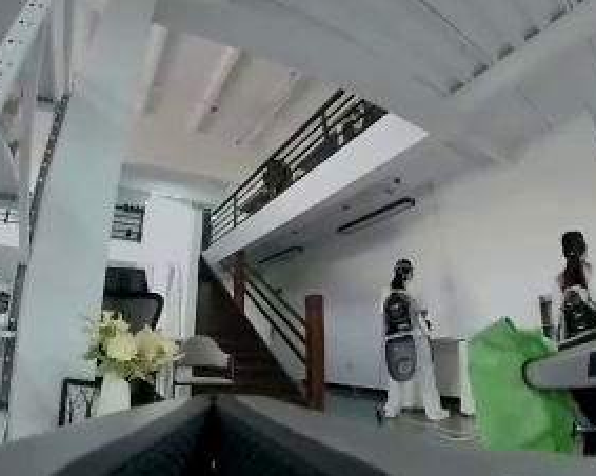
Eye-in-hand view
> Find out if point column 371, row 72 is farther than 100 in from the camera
No.
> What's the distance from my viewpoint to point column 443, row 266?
~3690 mm.
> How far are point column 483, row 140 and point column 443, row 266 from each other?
~1461 mm.
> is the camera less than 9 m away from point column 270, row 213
Yes.
